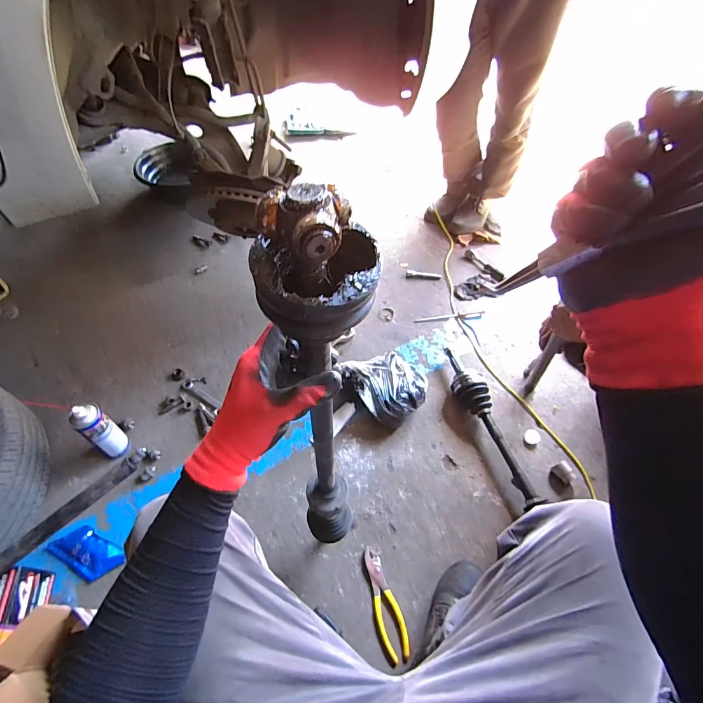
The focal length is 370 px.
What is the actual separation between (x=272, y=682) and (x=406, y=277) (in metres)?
1.194

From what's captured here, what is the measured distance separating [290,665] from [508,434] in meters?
0.792

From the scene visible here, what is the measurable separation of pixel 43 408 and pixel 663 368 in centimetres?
122.1

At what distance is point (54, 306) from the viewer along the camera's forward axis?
1.130 m

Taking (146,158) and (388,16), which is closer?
(388,16)

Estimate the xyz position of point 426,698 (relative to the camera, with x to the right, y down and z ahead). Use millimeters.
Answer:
(78, 369, 396)

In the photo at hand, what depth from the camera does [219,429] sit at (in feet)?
1.053

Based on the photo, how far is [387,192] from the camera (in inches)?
71.24

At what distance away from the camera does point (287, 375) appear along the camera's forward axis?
1.269ft

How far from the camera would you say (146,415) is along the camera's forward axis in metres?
0.993

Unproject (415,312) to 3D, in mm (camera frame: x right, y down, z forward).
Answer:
(209, -130, 1278)

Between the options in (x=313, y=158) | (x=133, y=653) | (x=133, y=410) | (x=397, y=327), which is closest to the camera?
(x=133, y=653)

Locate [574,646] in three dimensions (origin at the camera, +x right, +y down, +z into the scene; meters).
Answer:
(0.234, 0.314, 0.413)

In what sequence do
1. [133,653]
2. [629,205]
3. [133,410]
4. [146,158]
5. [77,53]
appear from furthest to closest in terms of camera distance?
[146,158], [133,410], [77,53], [133,653], [629,205]

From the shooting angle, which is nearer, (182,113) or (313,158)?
(182,113)

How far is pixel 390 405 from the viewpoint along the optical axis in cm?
96.9

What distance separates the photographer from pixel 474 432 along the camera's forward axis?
100.6 cm

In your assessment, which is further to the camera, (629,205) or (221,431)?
(221,431)

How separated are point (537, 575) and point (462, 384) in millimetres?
602

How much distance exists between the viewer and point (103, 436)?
0.818 meters

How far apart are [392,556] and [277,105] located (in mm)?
2145

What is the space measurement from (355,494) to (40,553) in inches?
28.29

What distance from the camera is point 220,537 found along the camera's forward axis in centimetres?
33.8
